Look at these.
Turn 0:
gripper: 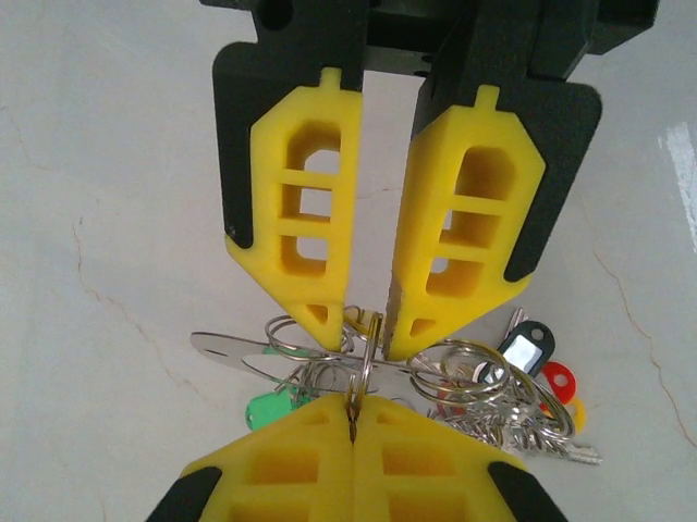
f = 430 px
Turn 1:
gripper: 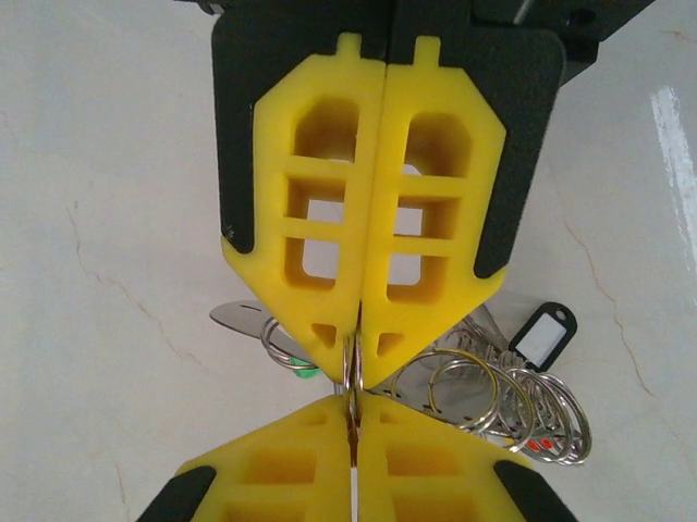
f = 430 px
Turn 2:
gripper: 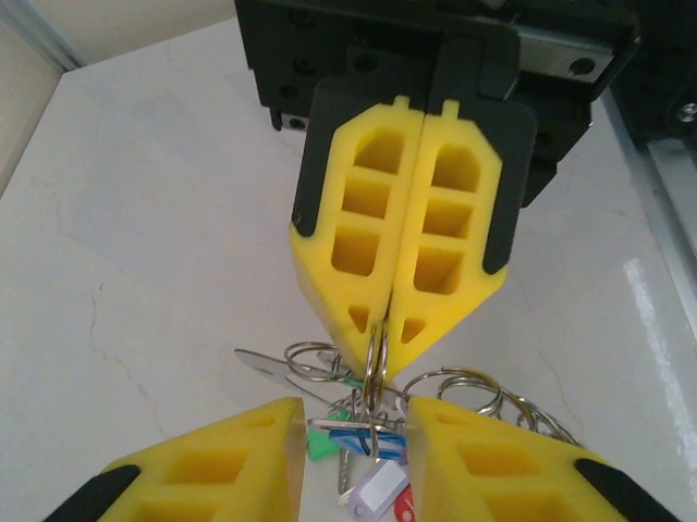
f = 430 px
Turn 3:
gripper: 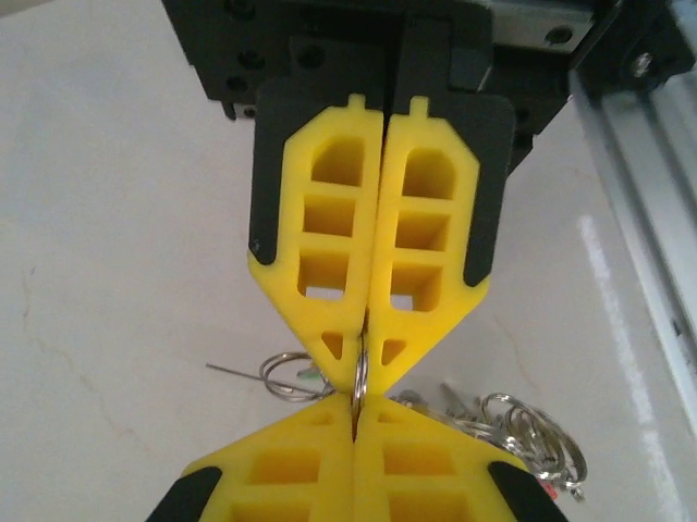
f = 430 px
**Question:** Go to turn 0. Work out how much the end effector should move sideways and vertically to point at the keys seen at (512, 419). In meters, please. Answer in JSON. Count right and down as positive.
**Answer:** {"right_m": 0.074, "down_m": 0.080}

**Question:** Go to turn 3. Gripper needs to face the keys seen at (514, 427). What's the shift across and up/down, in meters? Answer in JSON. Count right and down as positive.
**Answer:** {"right_m": 0.090, "down_m": 0.115}

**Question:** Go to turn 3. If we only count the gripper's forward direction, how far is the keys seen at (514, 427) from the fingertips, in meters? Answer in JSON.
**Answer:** {"answer_m": 0.104}

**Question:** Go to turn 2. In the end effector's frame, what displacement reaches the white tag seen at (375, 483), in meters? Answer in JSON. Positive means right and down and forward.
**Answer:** {"right_m": 0.015, "down_m": 0.169, "forward_m": 0.110}

